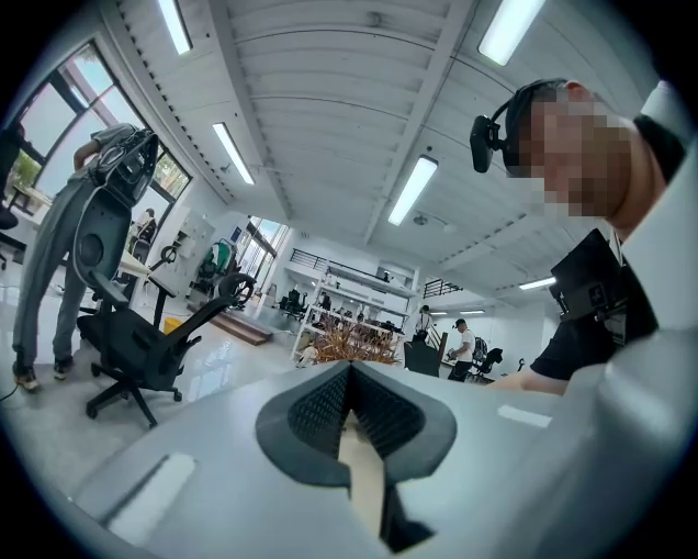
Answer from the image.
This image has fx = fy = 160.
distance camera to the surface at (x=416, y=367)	129.8 centimeters.
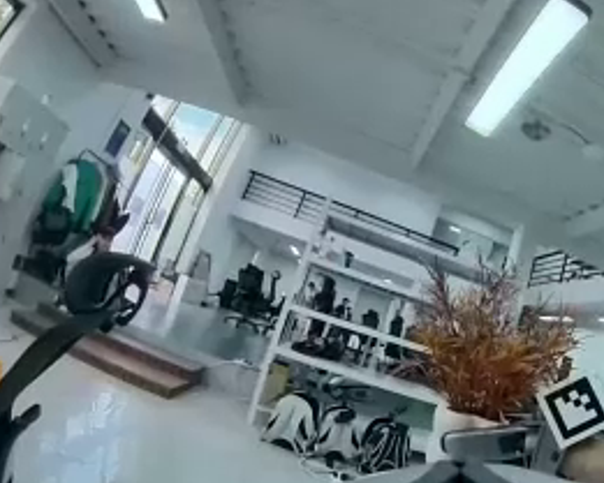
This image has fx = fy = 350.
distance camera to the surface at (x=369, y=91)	294.2 centimeters.
